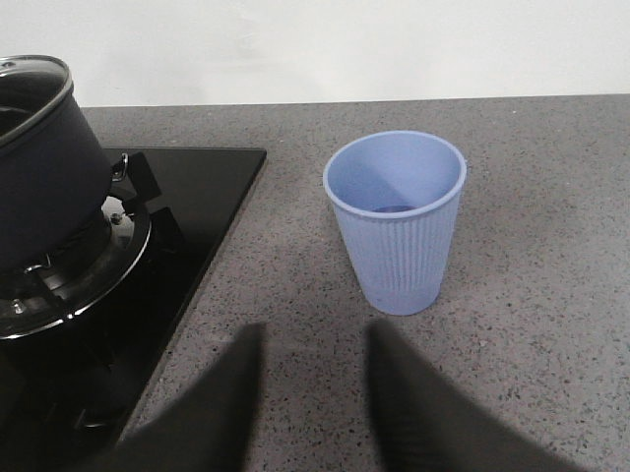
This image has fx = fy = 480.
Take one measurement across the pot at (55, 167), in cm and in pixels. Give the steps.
Actual size ≈ 14.1 cm
Edges: (56, 59), (56, 246)
Size in pixels = 246 - 59 = 187 px
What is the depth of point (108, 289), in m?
0.388
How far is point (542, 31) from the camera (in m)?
0.462
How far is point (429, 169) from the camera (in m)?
0.307
